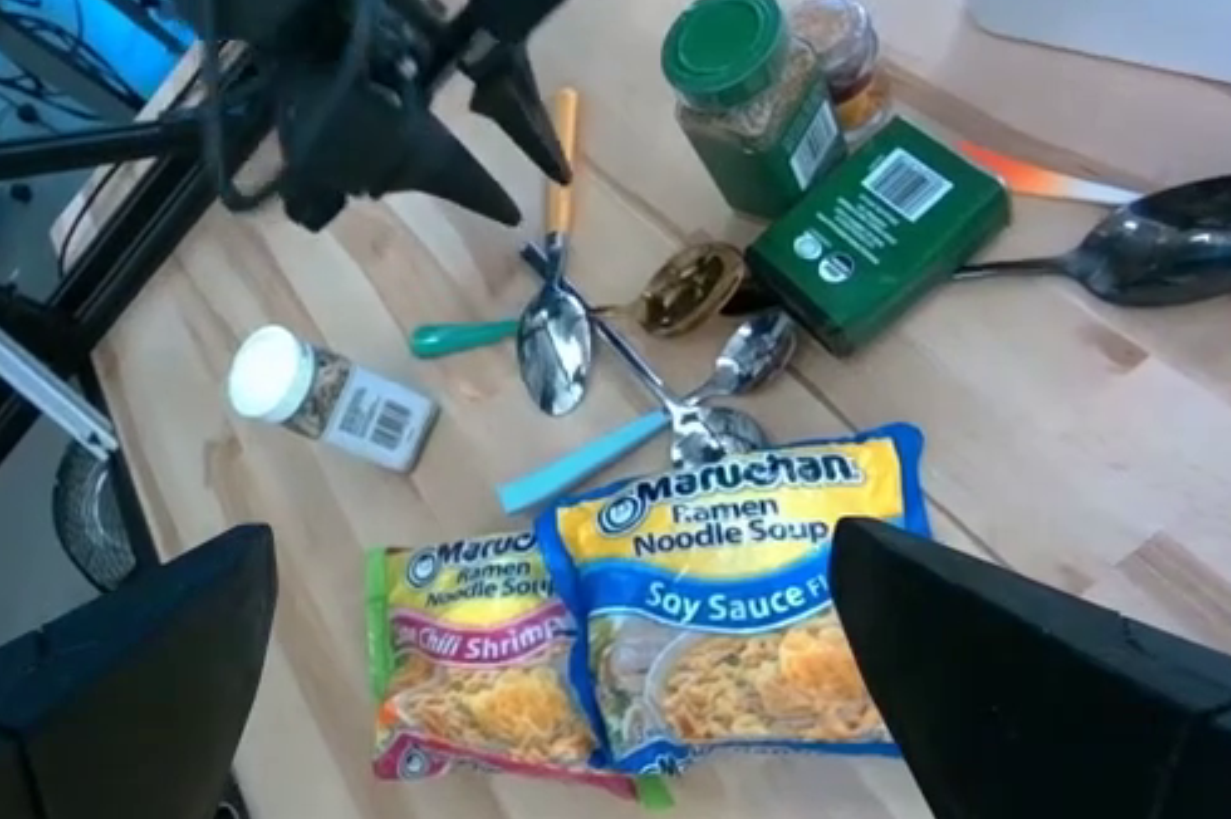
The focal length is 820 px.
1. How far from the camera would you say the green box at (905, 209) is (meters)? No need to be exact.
~0.31 m
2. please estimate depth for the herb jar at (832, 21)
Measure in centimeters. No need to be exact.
~32 cm
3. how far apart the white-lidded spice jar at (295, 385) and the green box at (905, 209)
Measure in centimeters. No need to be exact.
~26 cm
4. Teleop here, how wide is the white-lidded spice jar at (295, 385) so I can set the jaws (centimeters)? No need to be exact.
~4 cm
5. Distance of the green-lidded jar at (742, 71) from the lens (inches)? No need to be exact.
~11 in
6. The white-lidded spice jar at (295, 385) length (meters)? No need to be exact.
~0.11 m
